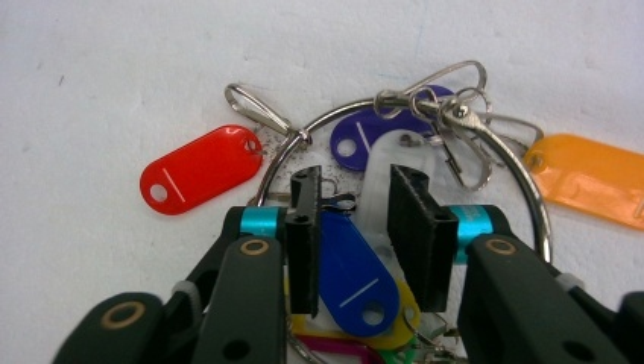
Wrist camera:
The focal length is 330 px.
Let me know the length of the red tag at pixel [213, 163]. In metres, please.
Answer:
about 0.048 m
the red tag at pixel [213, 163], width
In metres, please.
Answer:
about 0.021 m
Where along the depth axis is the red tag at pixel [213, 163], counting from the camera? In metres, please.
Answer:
about 0.119 m
